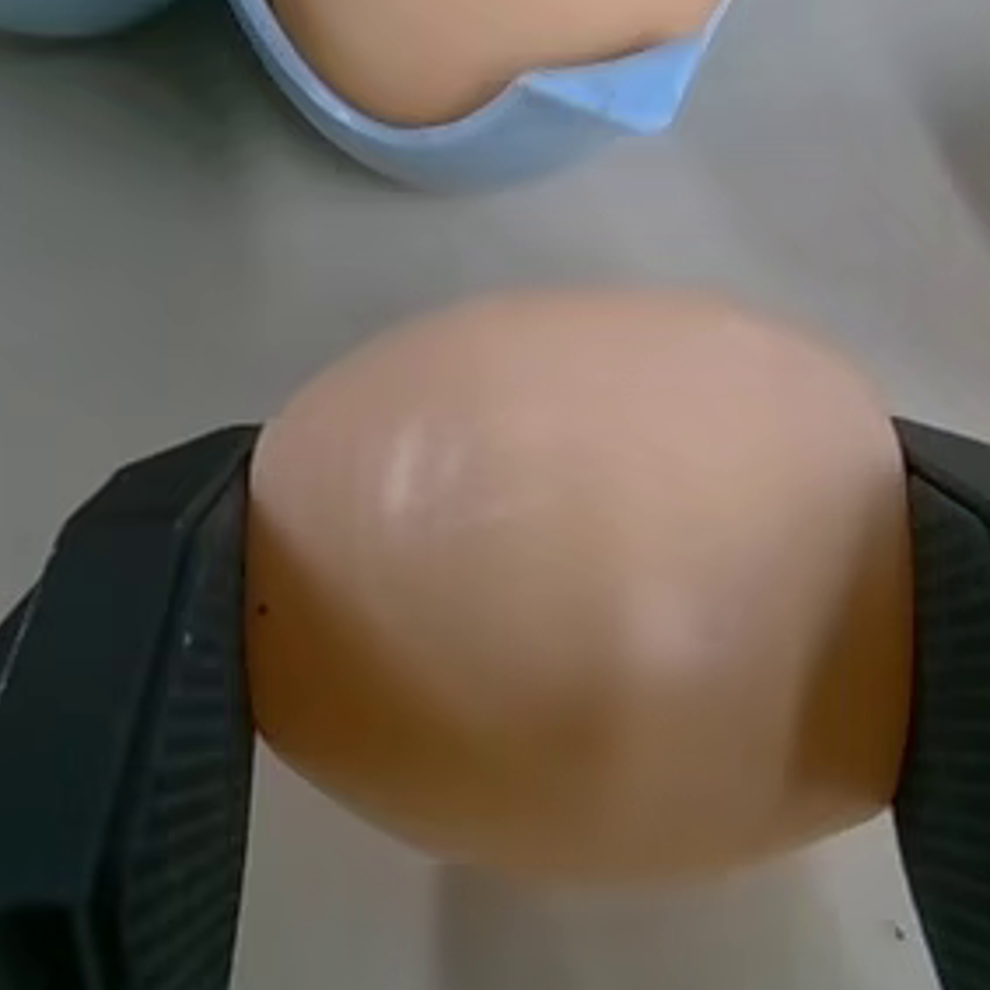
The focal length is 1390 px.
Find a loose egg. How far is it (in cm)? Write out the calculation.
Location: (575, 575)
Endpoints: (250, 584), (907, 584)
Span in pixels = 907 - 250 = 657 px
Real span ~ 4.0 cm
Depth = focal length * real span / span in pixels = 1390 * 4.0 / 657 = 8.5 cm
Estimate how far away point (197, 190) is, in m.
0.135
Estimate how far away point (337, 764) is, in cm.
8.5
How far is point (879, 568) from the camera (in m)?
0.083
